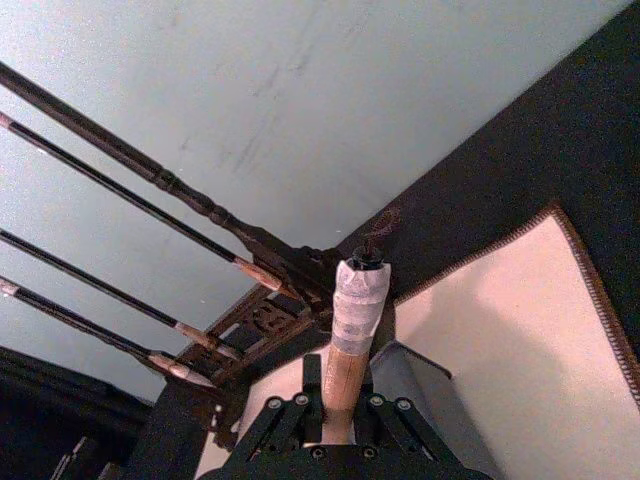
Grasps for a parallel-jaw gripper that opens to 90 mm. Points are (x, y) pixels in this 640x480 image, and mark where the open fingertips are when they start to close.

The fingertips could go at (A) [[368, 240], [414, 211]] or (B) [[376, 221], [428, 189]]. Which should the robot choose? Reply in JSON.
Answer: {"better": "A", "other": "slips"}

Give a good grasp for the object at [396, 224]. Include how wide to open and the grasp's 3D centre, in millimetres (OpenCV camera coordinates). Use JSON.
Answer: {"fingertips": [[371, 240], [410, 214]], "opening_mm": 59, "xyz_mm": [74, -13, 403]}

